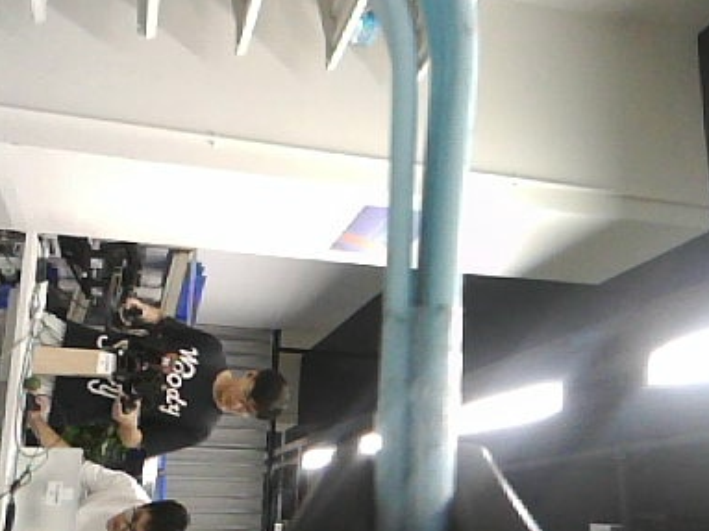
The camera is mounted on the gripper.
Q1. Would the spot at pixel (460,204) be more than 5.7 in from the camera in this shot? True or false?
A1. False

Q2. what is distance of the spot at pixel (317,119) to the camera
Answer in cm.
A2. 309.8 cm

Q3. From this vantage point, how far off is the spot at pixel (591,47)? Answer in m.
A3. 3.485 m

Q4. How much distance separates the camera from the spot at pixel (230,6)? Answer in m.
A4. 3.115 m

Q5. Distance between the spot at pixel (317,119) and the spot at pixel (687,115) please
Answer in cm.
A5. 148.8 cm

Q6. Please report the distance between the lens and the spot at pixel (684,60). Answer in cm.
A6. 358.5 cm

